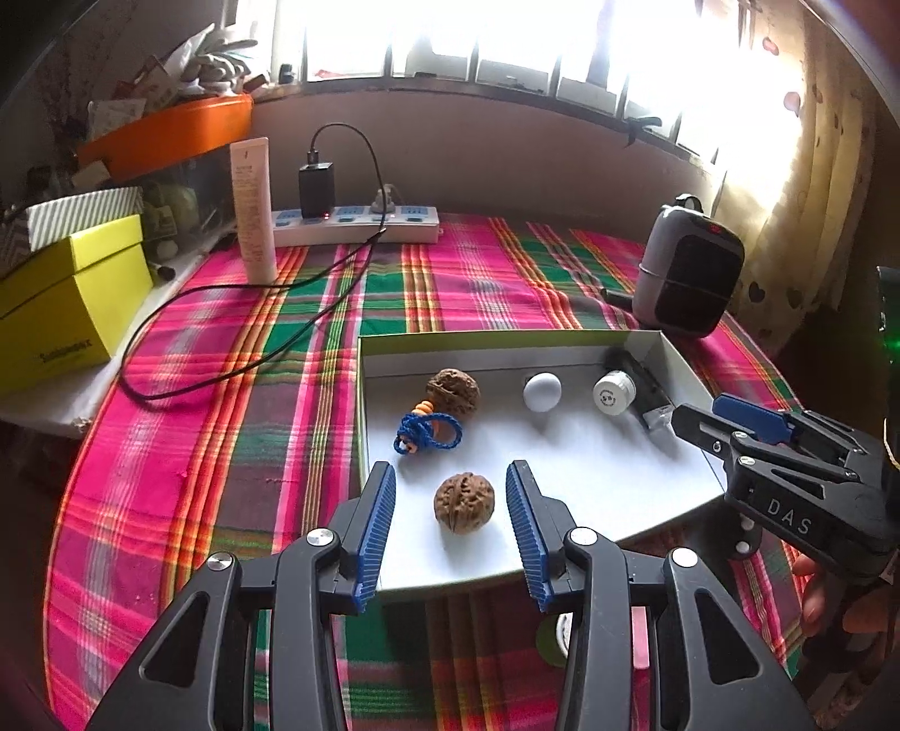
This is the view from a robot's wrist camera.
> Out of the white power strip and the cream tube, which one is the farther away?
the white power strip
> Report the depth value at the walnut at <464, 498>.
~15 cm
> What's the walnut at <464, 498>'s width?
~3 cm
